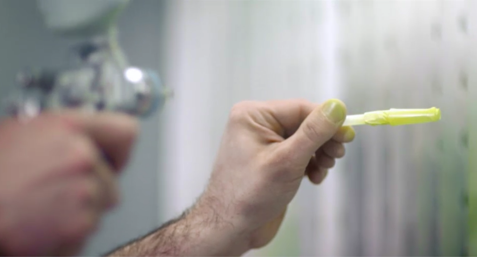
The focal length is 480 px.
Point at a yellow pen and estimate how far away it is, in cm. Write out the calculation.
Location: (394, 117)
Edges: (344, 120), (440, 114)
Apparent span = sqrt((440 - 344)**2 + (120 - 114)**2) = 96 px
Physical span ~ 7.8 cm
Depth = focal length * physical span / apparent span = 480 * 7.8 / 96 = 39.0 cm
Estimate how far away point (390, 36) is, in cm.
48.9
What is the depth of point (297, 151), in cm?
41.8
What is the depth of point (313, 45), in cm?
58.0
